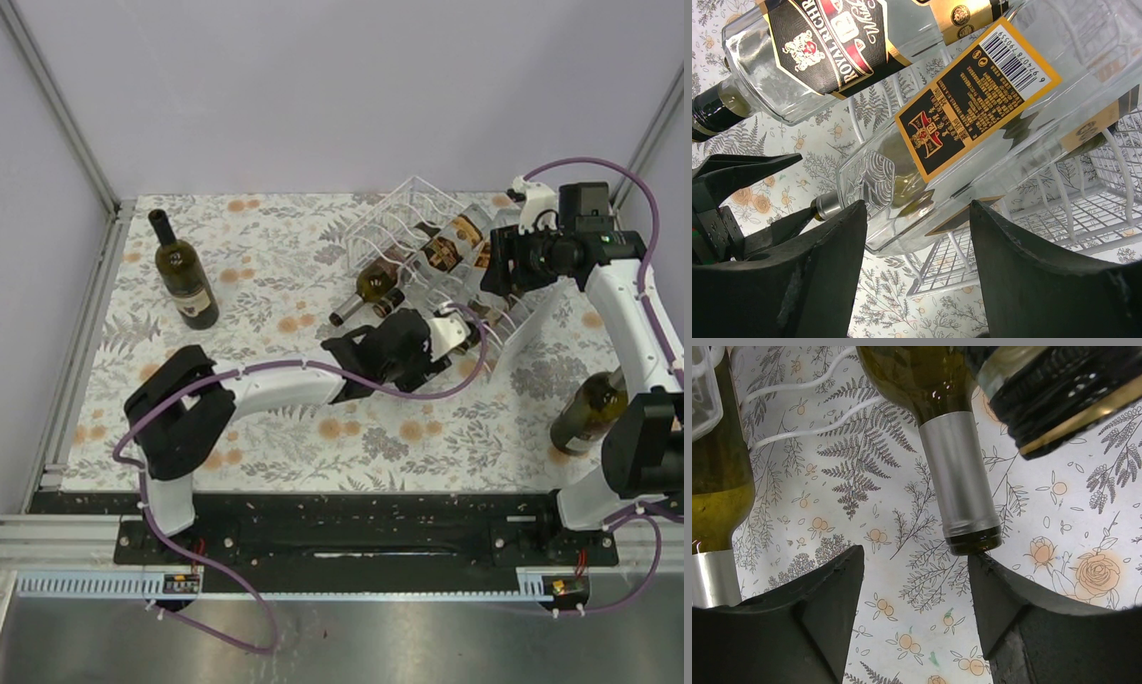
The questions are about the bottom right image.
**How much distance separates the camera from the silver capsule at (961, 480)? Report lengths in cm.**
13.7 cm.

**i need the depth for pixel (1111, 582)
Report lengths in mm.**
188 mm.

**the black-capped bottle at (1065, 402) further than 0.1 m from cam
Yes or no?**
No.

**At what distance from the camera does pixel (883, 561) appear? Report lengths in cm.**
23.8 cm.

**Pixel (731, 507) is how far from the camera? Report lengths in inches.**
7.7 in.

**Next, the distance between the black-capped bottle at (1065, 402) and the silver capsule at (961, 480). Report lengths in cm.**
9.0 cm.

